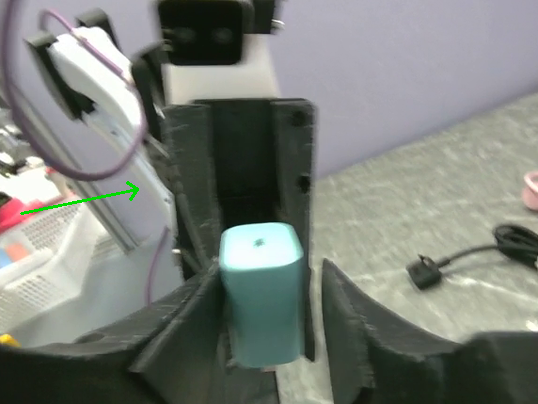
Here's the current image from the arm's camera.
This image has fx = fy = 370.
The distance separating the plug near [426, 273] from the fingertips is 368 mm.
